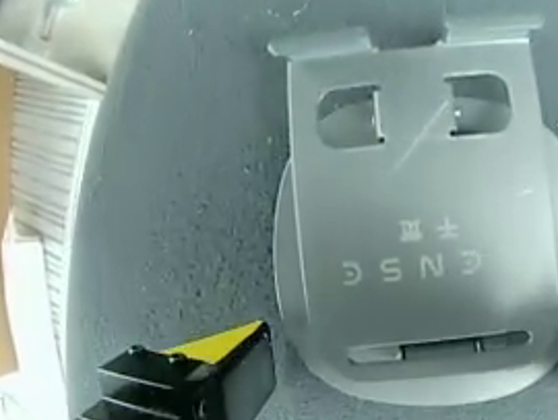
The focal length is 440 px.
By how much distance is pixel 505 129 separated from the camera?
0.088 m

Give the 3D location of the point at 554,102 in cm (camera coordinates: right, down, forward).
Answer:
(7.4, -3.0, 9.8)

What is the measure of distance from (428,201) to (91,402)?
5.83 inches

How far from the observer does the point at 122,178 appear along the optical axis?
0.142 metres

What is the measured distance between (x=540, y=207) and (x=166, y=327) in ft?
0.379

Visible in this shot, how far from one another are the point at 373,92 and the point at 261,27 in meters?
0.050

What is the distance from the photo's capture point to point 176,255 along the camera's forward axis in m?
0.134

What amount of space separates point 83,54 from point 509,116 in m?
1.303

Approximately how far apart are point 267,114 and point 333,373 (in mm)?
75

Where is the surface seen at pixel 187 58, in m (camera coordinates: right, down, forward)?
(-0.033, -0.048, 0.136)

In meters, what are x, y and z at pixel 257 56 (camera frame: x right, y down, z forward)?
(-0.008, -0.046, 0.127)

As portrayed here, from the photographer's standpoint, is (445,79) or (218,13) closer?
(445,79)

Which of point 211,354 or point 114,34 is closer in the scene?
point 211,354

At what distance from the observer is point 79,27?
3.785ft

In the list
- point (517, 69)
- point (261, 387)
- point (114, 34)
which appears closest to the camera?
point (517, 69)

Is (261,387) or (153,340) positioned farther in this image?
(153,340)

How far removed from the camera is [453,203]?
0.294ft

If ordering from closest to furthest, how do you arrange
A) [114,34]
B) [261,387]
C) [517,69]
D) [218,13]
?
[517,69]
[261,387]
[218,13]
[114,34]

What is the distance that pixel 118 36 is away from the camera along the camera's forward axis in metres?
1.090

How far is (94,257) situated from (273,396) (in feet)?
0.255

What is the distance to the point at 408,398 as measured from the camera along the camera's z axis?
11.0cm

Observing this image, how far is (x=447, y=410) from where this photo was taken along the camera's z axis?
0.107m

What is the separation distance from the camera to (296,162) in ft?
0.334
